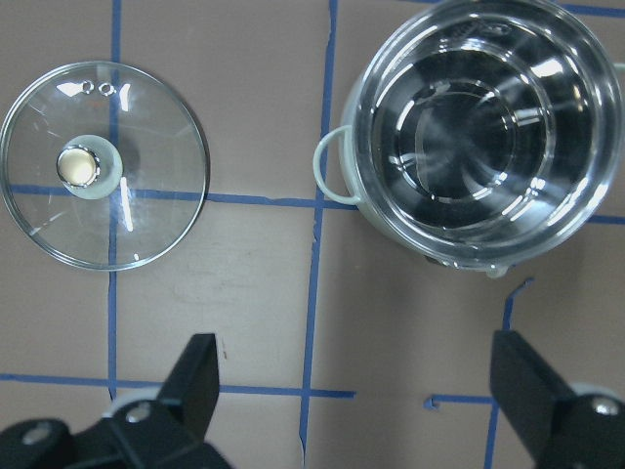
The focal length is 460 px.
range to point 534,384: 0.115 meters
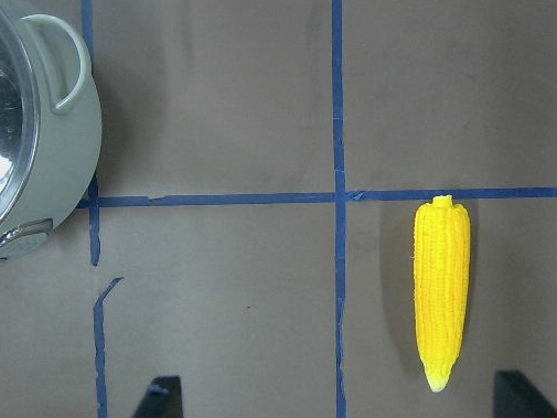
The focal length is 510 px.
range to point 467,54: 0.483 meters
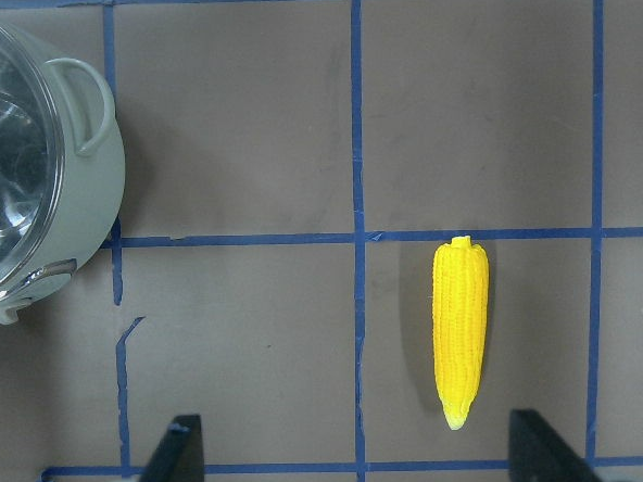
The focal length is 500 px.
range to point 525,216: 0.501 meters
